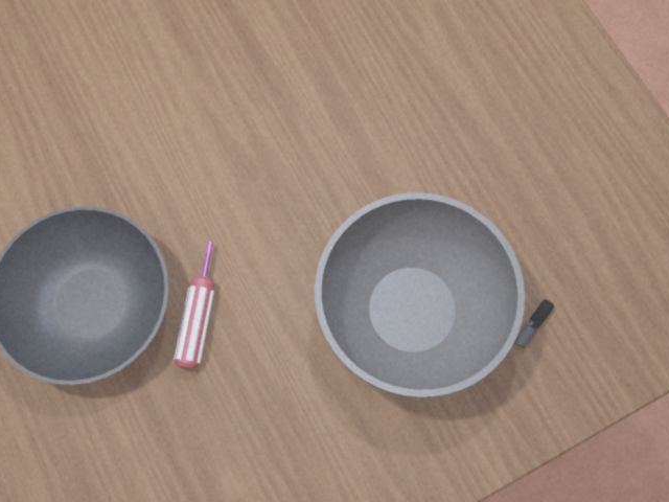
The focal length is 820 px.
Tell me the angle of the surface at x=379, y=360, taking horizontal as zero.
roughly 42 degrees
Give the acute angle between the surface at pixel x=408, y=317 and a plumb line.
roughly 90 degrees
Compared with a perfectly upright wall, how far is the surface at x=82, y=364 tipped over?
roughly 45 degrees
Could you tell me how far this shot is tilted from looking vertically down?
roughly 16 degrees
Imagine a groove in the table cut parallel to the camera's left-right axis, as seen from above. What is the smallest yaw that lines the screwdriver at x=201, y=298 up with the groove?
roughly 82 degrees
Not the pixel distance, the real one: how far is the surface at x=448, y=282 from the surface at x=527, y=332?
roughly 0.07m
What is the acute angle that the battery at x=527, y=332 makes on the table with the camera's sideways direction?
roughly 52 degrees
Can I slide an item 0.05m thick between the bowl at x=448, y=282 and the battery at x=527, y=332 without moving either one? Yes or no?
no
